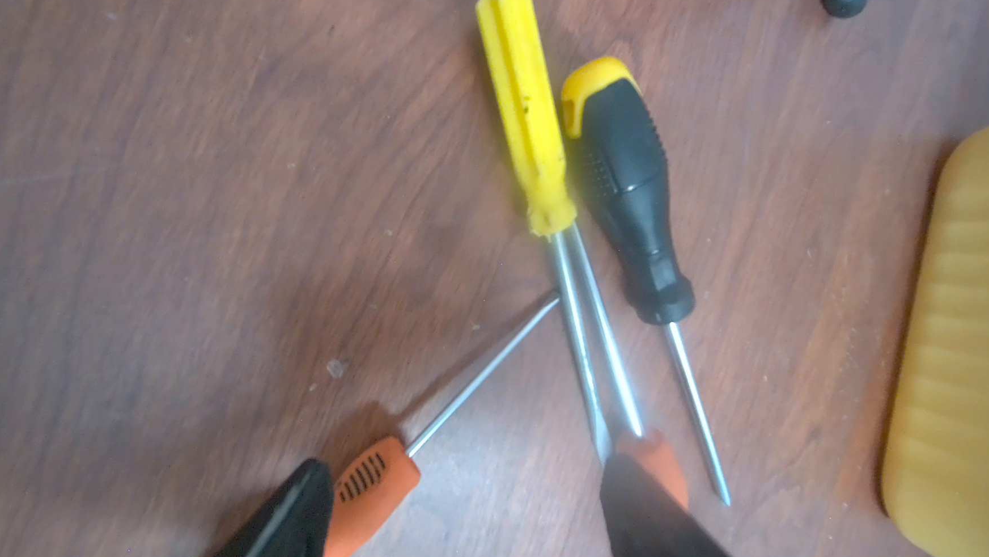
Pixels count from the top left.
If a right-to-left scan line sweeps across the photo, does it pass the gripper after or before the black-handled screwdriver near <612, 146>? after
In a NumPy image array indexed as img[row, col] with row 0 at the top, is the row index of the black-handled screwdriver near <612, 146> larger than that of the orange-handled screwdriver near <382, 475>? no
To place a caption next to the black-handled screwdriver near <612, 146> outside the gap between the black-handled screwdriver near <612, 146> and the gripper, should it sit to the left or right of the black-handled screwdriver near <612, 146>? right
